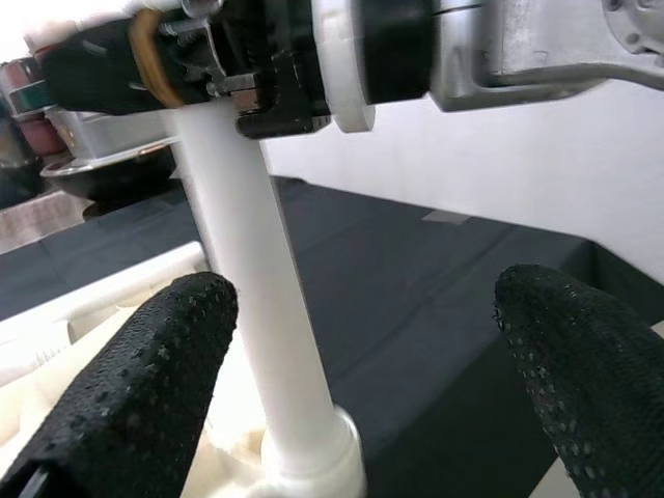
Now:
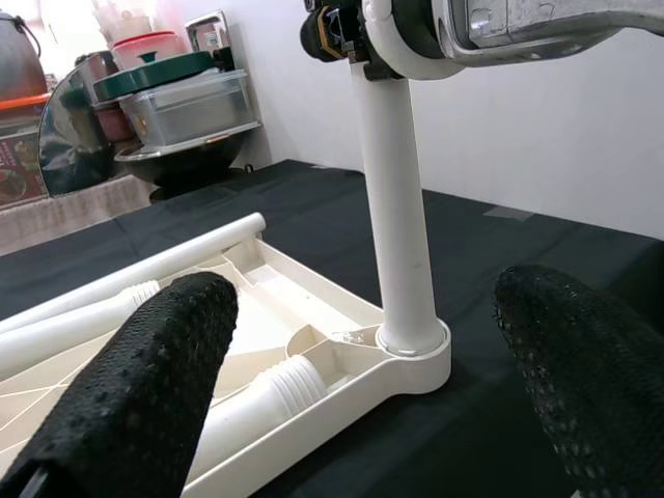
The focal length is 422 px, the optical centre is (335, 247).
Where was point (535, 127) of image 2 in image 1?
[467, 129]
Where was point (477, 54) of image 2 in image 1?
moved
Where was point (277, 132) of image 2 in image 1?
hidden
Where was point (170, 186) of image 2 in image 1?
[105, 200]
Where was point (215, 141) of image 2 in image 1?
[150, 152]
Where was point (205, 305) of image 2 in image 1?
on the gripper
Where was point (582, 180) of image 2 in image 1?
[514, 181]
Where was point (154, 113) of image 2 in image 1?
[80, 124]
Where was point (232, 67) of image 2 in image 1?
hidden
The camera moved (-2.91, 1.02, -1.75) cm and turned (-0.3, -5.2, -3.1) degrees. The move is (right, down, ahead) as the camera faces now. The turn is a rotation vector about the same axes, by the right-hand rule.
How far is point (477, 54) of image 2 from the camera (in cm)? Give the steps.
Same point in image 1: it moved, so can't triangulate
Estimated depth ≈ 16.7 cm
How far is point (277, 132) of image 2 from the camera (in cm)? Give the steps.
Same point in image 1: hidden, so can't triangulate
Estimated depth ≈ 94.3 cm
